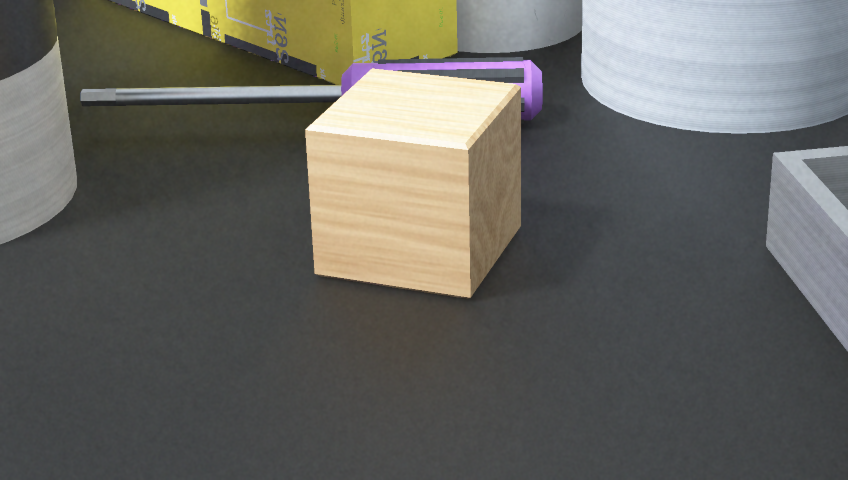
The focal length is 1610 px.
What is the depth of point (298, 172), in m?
0.420
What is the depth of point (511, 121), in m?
0.367
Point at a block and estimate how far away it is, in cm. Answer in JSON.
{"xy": [415, 181], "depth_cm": 34.7}
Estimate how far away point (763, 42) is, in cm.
42.3
